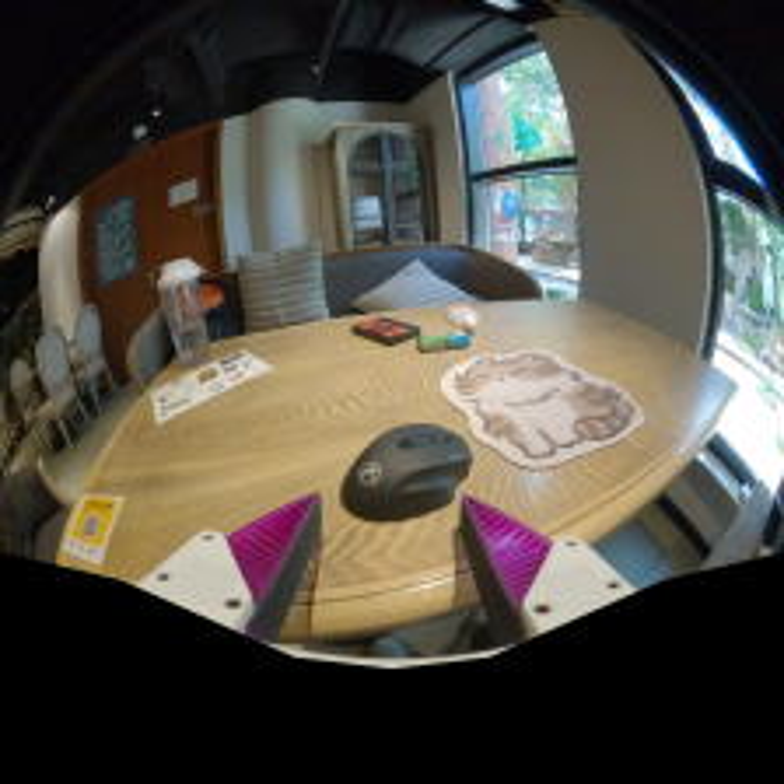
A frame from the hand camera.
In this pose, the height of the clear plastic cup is twenty centimetres.
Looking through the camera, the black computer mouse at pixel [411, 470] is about twenty-two centimetres away.
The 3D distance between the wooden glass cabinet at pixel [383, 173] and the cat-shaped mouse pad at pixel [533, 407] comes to two hundred forty-two centimetres.
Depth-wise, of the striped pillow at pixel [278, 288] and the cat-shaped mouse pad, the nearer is the cat-shaped mouse pad.
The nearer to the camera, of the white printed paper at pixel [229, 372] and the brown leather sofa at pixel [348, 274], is the white printed paper.
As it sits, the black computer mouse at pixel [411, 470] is four centimetres tall.
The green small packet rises two centimetres from the table.
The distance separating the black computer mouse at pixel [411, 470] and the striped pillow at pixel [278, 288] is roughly one hundred thirty-five centimetres.
